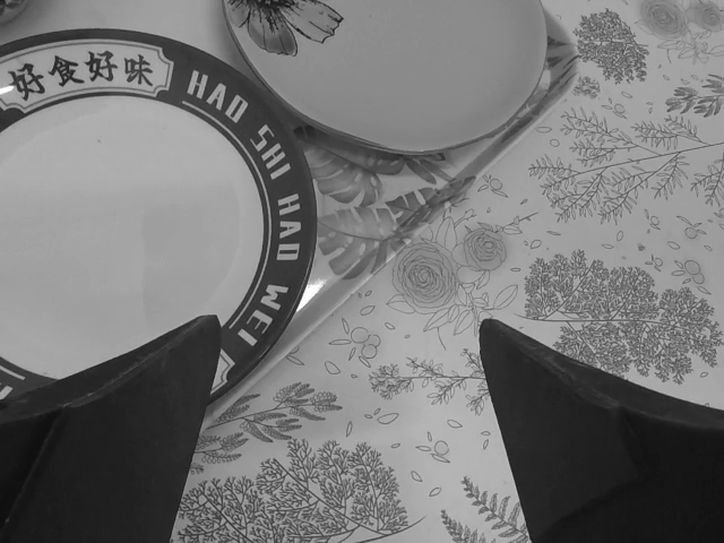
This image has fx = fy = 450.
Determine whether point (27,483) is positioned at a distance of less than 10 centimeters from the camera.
Yes.

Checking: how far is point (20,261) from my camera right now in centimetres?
20.6 centimeters.

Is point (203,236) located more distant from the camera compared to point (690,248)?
No.

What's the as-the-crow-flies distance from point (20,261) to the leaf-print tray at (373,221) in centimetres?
17.5 centimeters.

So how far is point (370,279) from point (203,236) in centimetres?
9.1 centimeters.

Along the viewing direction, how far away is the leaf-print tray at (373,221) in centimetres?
25.0 centimeters.

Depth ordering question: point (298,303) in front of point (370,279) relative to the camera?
Yes.

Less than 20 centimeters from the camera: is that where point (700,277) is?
No.

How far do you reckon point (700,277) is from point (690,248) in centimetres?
2.0 centimeters.

